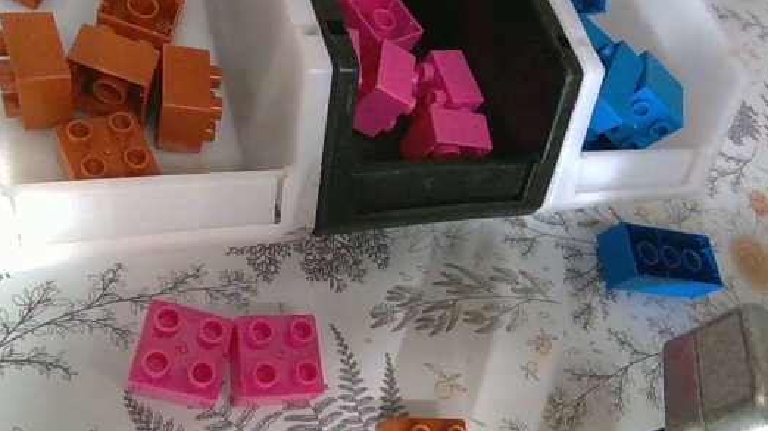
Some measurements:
Judging from the image, the blue brick is about 7.0 cm long.
For the blue brick, the width is 3.7 cm.
The blue brick sits 30.2 cm from the camera.
